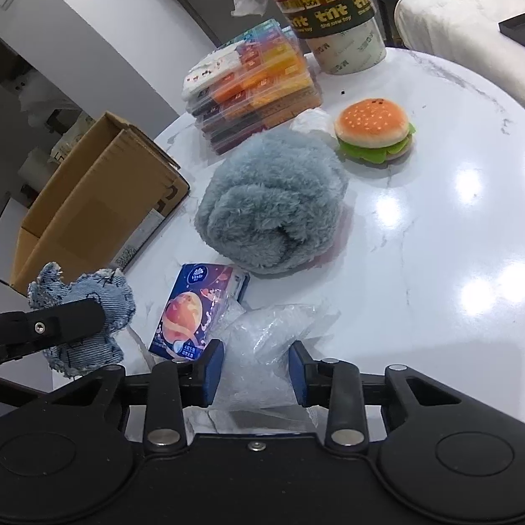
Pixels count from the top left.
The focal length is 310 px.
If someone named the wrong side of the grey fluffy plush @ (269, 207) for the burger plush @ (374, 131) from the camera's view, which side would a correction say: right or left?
right

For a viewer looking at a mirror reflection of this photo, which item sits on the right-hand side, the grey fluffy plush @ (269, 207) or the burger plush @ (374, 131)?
the grey fluffy plush

